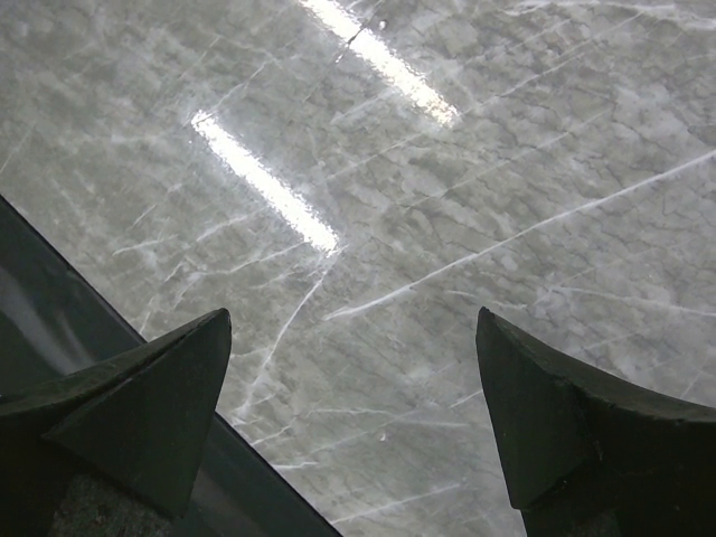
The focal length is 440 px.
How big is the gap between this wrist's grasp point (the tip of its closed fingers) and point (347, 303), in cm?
12.2

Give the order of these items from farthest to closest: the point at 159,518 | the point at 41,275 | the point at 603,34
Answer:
the point at 41,275 → the point at 603,34 → the point at 159,518

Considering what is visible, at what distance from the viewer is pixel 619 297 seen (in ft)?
0.785

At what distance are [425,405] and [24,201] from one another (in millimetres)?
311

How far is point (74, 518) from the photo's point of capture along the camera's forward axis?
0.243 feet

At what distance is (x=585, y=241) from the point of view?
0.239 meters

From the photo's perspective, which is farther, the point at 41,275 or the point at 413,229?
the point at 41,275

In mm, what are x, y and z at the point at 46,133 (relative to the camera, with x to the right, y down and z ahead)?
(-219, -91, 298)

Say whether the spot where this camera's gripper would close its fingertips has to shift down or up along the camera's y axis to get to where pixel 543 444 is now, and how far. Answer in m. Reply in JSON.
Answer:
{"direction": "down", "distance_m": 0.019}

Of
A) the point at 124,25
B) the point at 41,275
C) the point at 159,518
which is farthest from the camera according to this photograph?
the point at 41,275

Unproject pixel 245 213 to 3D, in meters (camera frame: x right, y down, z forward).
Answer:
(-0.076, -0.033, 0.276)

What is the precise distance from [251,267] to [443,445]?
164 mm

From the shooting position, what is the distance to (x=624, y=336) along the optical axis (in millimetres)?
241

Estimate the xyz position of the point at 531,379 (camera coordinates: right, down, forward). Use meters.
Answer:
(0.036, 0.025, 0.097)

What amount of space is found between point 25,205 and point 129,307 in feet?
0.349

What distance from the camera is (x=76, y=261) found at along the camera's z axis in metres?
0.307

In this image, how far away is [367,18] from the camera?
0.246 meters

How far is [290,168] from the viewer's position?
266 mm

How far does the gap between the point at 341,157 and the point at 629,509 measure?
0.226m

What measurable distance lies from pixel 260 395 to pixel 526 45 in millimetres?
263

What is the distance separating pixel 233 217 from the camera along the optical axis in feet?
0.912

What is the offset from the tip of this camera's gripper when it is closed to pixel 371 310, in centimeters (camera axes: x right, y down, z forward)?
(0.9, 0.8, 11.9)

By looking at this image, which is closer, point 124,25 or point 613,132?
point 613,132

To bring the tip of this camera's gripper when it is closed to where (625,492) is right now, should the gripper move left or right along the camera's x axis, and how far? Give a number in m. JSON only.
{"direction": "right", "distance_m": 0.043}

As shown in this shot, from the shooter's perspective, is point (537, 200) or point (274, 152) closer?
point (537, 200)

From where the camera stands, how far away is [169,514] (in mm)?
103

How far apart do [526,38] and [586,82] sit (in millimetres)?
39
